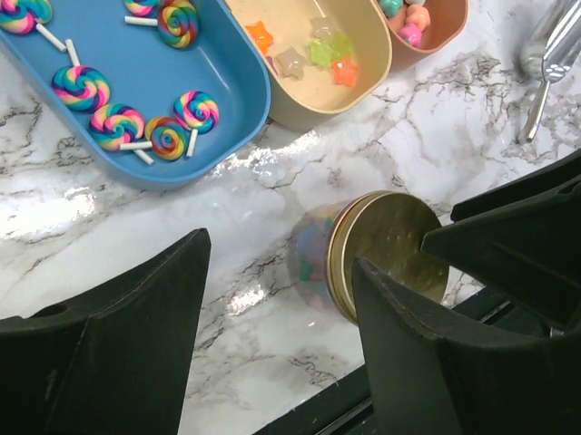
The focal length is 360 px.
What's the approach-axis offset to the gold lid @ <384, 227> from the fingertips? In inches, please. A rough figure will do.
Close to 2 in.
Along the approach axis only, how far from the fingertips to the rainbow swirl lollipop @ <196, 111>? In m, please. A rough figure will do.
Estimated 0.11 m.
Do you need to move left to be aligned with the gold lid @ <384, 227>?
No.
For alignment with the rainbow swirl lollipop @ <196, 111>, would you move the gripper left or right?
Confirmed: left.
